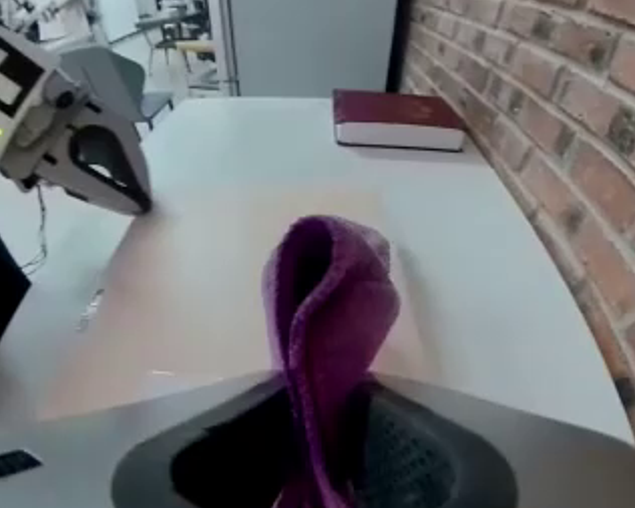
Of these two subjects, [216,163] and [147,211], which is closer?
[147,211]

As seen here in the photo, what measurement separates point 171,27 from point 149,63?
21.75 inches

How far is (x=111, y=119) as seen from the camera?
238 millimetres

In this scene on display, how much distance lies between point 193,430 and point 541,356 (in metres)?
0.309

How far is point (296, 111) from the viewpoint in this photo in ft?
1.870

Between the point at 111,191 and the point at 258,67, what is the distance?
827mm

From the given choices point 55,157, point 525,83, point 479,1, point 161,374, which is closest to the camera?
point 161,374

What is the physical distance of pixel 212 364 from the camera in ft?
0.597

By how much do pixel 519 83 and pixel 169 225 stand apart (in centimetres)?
50.7

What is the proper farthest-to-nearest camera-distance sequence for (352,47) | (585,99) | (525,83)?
(352,47)
(525,83)
(585,99)

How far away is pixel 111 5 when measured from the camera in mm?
2973

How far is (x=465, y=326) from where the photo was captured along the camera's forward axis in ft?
0.891

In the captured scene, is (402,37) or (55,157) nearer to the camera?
(55,157)

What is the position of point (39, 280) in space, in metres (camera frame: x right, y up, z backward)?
(-0.330, -0.039, -0.287)

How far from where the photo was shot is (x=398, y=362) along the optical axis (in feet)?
0.623

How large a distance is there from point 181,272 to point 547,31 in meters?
0.519

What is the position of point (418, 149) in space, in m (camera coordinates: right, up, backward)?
(0.176, 0.178, -0.485)

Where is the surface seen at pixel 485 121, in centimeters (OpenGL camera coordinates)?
(30.5, 23.5, -47.3)

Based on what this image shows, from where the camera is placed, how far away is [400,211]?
0.376 m

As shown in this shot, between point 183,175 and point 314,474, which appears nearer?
point 314,474

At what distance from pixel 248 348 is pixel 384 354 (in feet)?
0.291

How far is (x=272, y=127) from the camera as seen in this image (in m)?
0.519

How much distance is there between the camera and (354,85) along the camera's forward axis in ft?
2.989
